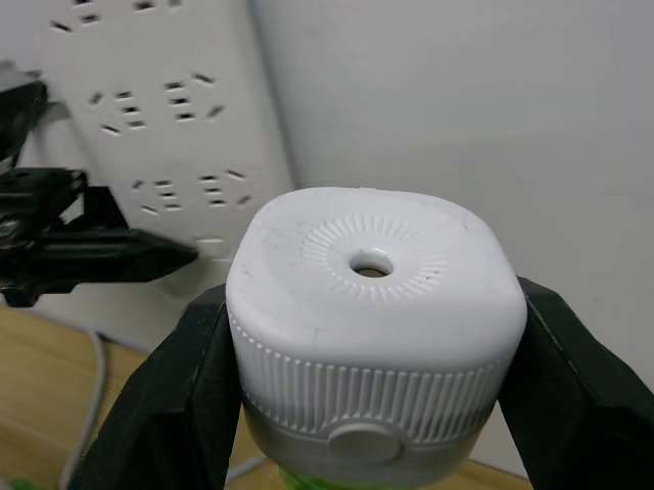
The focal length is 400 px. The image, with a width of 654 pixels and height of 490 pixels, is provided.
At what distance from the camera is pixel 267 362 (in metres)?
0.066

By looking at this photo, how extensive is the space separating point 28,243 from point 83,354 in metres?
0.267

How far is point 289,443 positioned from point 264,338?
24mm

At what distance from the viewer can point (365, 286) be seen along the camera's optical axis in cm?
7.3

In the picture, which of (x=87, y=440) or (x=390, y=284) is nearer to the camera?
(x=390, y=284)

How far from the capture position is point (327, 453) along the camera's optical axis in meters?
0.072

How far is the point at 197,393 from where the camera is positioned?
6.0cm

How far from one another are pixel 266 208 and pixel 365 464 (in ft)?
0.193

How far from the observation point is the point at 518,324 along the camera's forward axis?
69 millimetres

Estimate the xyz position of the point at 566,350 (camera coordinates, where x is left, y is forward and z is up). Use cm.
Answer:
(-3.9, 6.4, -1.7)

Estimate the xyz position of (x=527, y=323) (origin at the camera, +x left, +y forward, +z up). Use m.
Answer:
(-0.038, 0.074, -0.015)

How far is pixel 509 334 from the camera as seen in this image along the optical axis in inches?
2.63

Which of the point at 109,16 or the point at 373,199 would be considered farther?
the point at 109,16

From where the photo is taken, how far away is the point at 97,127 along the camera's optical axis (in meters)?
0.171

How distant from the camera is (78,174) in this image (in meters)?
0.204

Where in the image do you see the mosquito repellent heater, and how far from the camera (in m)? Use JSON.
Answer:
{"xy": [373, 287], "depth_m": 0.073}
